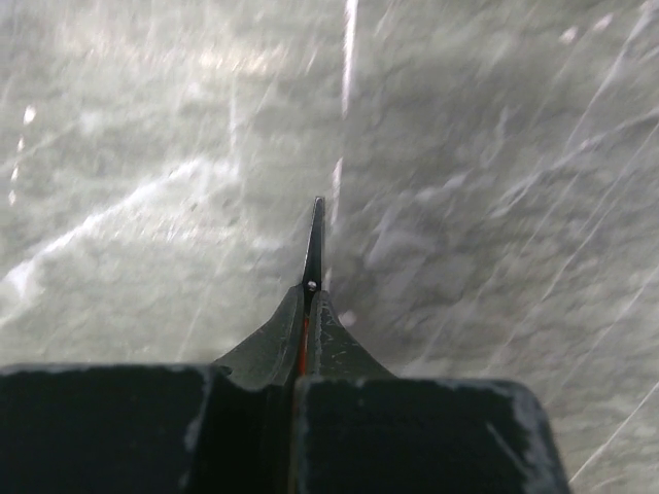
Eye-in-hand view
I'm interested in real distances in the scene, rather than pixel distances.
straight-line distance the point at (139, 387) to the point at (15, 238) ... 14.5 cm.
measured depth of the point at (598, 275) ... 15.5 cm.
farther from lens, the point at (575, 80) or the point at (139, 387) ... The point at (575, 80).
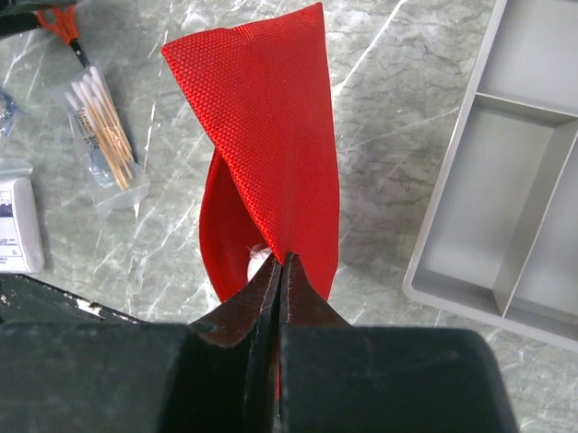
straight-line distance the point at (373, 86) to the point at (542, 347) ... 24.4 cm.
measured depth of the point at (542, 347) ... 27.6 cm.
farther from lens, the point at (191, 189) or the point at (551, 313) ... The point at (191, 189).
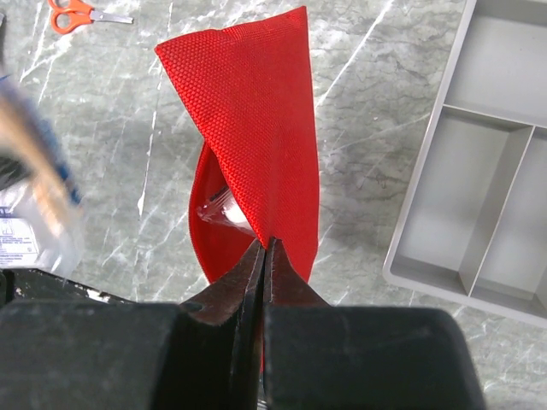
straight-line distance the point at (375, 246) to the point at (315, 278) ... 6.6 cm.
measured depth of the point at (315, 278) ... 33.1 cm.
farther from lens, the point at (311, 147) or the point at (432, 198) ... The point at (432, 198).
